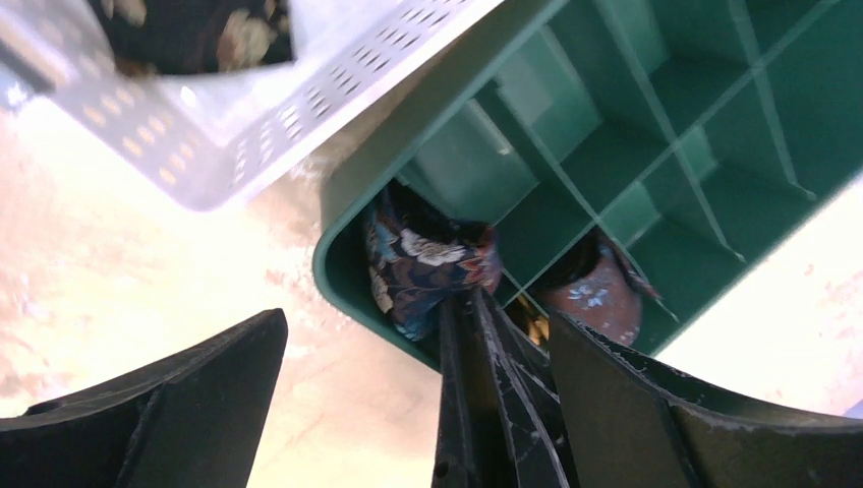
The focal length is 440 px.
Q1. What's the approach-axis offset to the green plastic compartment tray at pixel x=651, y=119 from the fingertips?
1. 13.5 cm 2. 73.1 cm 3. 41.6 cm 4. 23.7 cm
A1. 1

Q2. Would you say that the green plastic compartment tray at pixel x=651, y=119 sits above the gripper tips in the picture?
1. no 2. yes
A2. 2

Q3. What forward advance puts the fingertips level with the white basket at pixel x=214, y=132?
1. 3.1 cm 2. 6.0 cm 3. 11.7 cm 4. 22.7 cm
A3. 3

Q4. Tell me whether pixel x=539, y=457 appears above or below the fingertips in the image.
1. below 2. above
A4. 1

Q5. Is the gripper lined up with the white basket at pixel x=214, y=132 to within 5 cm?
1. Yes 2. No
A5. 2

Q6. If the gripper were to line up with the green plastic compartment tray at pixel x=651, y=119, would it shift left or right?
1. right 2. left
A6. 1

